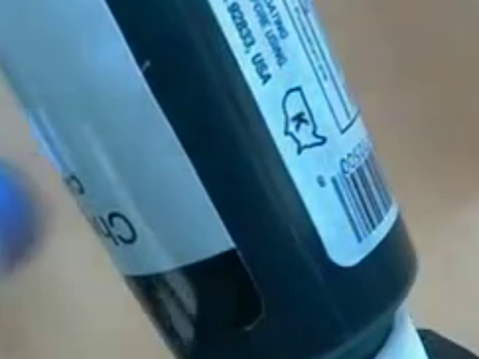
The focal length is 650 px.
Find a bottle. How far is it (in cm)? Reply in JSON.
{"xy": [144, 22], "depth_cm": 5.9}
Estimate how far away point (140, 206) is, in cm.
6.7
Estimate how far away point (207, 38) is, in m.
0.061
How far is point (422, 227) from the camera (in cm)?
15.3
